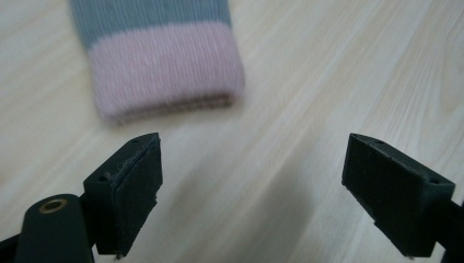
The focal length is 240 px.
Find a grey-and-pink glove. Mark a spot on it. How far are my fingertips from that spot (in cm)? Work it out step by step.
Where the fingertips would meet: at (252, 147), depth ≈ 11.4 cm
Grey-and-pink glove: at (164, 60), depth ≈ 12.8 cm
Ahead = object depth − fingertip depth = 12.8 − 11.4 = 1.4 cm
Right of the fingertips ≈ -4.6 cm
Down from the fingertips ≈ -4.6 cm
Distance = √(ahead² + right² + down²) = √(1.4² + (-4.6)² + (-4.6)²) = 6.7 cm
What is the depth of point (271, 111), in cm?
13.9
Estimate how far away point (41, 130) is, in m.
0.13
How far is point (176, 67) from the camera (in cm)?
12.6
